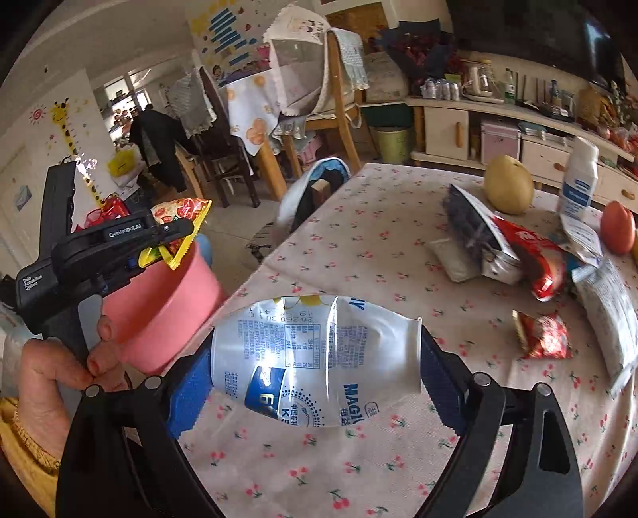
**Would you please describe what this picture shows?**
A hand-held gripper holds a crumpled, mostly white package with printed text above a table with a cherry-patterned cloth, in a cluttered room with chairs, a wooden sideboard and a pink bin.

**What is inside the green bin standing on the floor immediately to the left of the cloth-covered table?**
That bin is pink, not green.

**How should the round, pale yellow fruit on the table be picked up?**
It should be grasped gently around its sides with light, even pressure to avoid bruising it or letting it roll.

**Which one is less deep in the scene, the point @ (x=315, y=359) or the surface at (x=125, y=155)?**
the point @ (x=315, y=359)

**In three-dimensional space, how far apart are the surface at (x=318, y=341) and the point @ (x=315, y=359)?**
0.8 centimetres

